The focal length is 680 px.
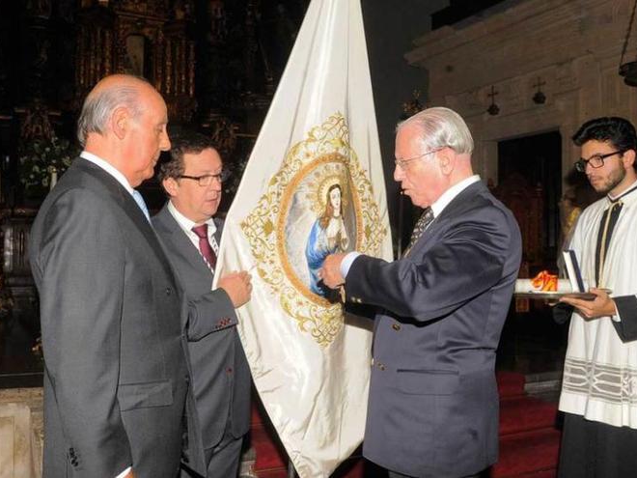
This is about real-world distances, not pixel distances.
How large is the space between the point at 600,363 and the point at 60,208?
2.52 m

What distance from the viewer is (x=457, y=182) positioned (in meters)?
2.22

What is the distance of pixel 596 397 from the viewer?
3.15 meters

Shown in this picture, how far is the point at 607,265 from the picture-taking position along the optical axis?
3.23m

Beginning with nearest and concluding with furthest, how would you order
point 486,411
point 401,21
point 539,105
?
point 486,411 < point 539,105 < point 401,21

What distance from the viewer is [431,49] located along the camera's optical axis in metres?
10.1

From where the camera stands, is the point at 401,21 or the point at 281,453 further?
the point at 401,21

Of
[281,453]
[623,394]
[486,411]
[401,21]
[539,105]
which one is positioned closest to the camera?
[486,411]

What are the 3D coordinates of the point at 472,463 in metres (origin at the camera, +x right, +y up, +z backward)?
(0.48, -0.70, -2.16)

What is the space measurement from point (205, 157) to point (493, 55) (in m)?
7.36

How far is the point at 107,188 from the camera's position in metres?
1.76

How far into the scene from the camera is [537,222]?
28.1 ft

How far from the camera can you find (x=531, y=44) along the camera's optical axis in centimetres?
841

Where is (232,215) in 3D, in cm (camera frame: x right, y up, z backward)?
(-31, 8, -245)

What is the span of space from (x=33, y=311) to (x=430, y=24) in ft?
23.4

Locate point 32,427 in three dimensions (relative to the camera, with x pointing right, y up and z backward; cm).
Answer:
(-143, -94, -338)

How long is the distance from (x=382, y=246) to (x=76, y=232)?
4.59 ft

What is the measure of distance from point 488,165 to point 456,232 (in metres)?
7.74

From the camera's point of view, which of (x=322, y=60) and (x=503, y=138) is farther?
(x=503, y=138)

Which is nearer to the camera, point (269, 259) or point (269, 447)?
point (269, 259)

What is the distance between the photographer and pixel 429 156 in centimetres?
218

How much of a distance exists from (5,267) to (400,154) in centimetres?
751

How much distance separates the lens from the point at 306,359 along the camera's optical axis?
101 inches
